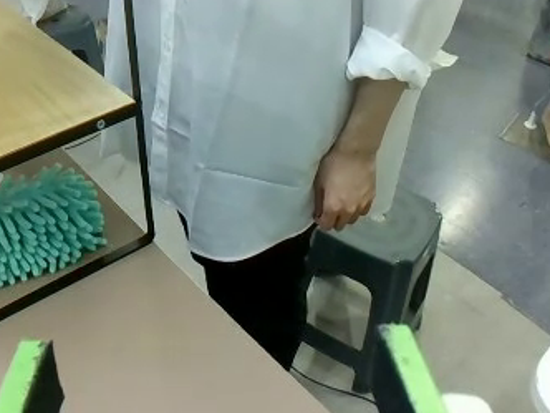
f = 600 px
**How much more distant from the viewpoint is the point at (443, 115) than the point at (244, 206) (m)? Number only.**
1.65

**How far are the point at (35, 299) and the point at (443, 115) from each other (m)? Number only.**
2.13

**Which of these two is further from the camera: the point at (459, 62), the point at (35, 299)?**
point at (459, 62)

**What distance separates the point at (32, 194) from the camera (m)? Number only.**
0.54

**What's the depth of the point at (549, 327) in this frame (m)? Number only.**
1.56

